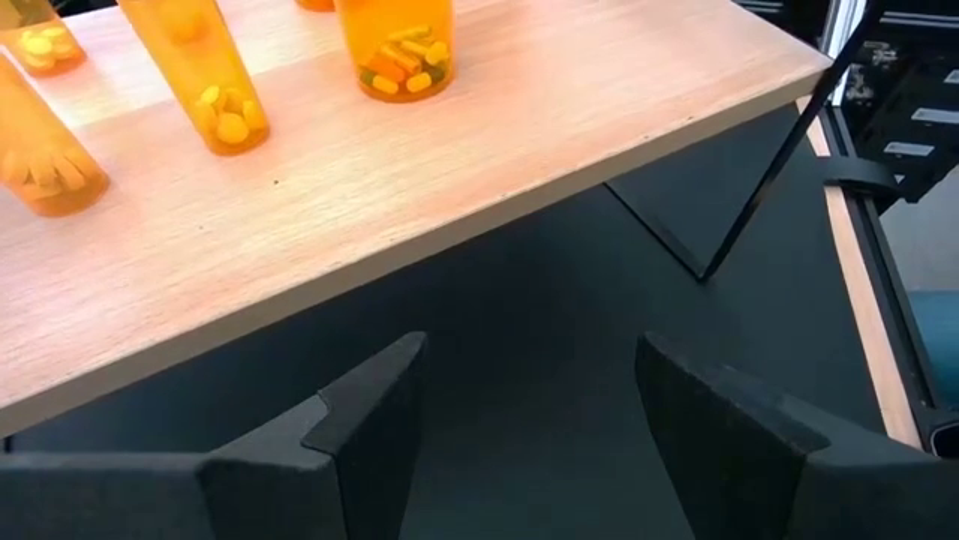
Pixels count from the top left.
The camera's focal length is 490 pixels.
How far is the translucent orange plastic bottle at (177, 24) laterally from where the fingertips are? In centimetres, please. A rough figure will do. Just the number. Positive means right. -9
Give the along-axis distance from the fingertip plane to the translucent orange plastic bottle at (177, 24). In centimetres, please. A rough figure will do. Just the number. 5
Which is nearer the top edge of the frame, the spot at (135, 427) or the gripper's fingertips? the gripper's fingertips
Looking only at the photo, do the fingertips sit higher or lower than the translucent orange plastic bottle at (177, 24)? lower
